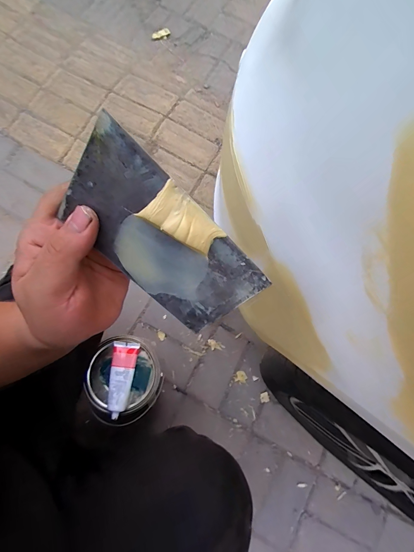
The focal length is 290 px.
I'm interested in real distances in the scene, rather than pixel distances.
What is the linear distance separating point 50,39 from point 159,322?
103.8 centimetres

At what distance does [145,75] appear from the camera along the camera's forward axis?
959mm

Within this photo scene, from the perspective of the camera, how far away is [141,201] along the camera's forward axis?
17.4cm

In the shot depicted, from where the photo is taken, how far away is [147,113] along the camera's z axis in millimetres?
898

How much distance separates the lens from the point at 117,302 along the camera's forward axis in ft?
0.816

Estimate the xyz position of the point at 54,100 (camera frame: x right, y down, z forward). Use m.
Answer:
(-0.470, -0.539, 0.889)

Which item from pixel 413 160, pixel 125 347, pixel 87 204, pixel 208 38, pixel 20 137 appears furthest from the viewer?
pixel 208 38

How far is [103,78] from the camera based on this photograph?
3.288ft

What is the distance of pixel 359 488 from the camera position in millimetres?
730

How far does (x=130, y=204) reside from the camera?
0.581ft

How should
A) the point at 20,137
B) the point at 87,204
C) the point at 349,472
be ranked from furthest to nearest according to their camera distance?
1. the point at 20,137
2. the point at 349,472
3. the point at 87,204

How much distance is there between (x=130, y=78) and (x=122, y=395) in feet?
3.062

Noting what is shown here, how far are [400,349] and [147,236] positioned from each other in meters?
0.169

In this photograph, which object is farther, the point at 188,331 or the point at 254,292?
the point at 188,331

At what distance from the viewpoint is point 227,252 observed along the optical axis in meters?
0.185

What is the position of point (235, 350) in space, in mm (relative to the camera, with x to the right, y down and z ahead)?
(78, 205, 789)

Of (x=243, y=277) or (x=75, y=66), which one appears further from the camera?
(x=75, y=66)

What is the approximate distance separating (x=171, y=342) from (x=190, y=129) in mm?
651

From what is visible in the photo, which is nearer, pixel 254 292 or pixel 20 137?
pixel 254 292

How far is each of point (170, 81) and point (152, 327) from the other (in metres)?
0.804

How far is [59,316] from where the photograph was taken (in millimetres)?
189

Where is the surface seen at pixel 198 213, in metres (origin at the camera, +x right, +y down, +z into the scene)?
(-0.005, -0.037, 0.173)

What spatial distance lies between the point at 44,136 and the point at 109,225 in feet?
3.041
